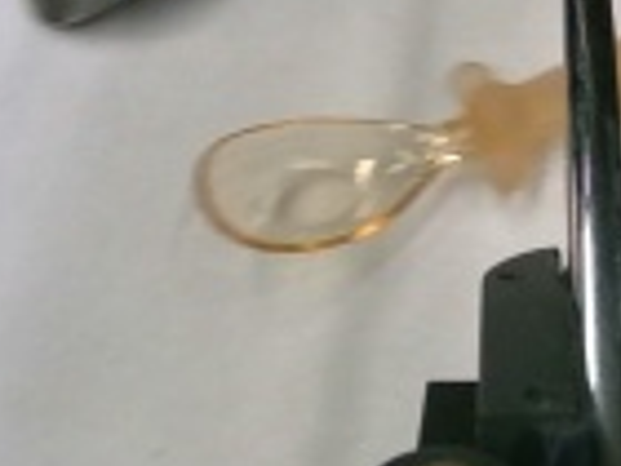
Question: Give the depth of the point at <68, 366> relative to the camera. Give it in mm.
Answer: It's roughly 191 millimeters from the lens.

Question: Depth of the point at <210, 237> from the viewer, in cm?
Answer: About 19.4 centimeters from the camera.

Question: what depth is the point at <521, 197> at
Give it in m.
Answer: Roughly 0.180 meters.

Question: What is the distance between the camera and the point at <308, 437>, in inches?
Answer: The camera is 6.8 inches from the point at <308, 437>.

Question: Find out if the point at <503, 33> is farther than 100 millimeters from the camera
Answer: Yes

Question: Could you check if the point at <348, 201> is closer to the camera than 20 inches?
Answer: Yes

